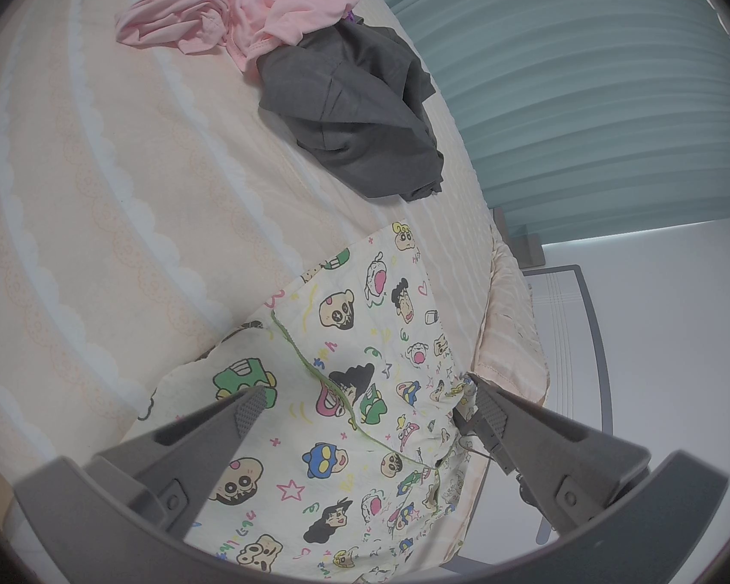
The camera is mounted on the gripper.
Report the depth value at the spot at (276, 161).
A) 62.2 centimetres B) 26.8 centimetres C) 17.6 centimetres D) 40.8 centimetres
C
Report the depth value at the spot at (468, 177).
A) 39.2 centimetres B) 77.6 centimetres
B
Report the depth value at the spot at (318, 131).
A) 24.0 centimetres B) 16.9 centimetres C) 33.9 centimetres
B
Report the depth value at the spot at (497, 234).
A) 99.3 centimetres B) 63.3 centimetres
A
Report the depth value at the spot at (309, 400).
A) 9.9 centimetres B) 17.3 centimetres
B
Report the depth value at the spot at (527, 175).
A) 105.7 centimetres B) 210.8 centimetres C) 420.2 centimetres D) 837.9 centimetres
A
